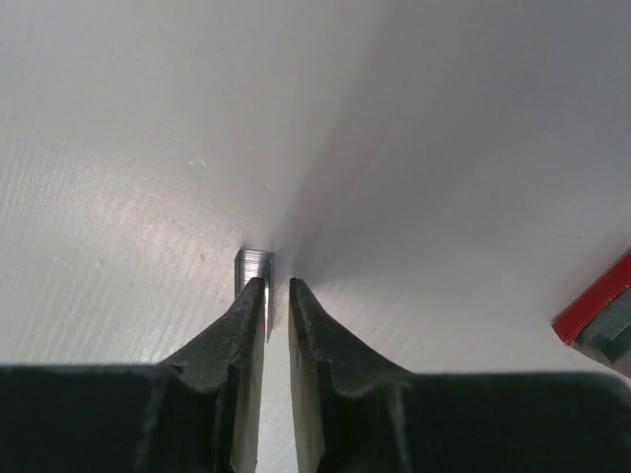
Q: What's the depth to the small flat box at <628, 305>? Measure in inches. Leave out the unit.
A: 5.4
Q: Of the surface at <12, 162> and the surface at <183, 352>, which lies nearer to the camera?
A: surface at <183, 352>
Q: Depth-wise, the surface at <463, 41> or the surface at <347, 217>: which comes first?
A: surface at <463, 41>
